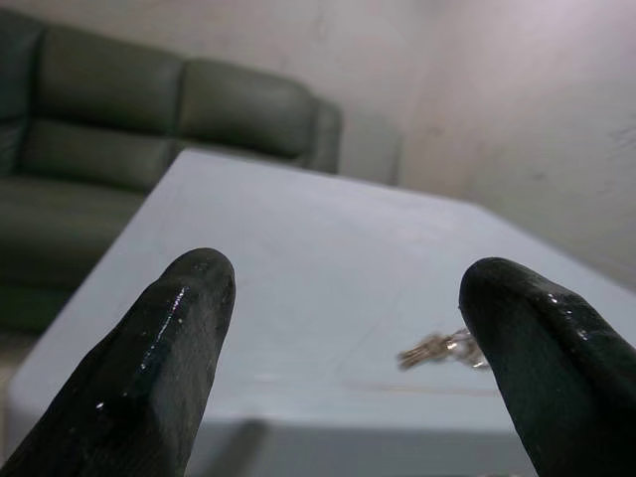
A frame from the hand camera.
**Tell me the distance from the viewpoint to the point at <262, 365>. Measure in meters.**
I'd estimate 0.255 m.

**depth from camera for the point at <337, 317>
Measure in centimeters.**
Somewhere near 34.2 cm.

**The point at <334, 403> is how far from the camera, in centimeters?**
Somewhere near 23.8 cm.

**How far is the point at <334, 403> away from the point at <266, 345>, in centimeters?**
Around 6.5 cm.

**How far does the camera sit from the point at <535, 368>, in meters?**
Roughly 0.073 m from the viewpoint.

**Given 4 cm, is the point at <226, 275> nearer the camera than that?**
no

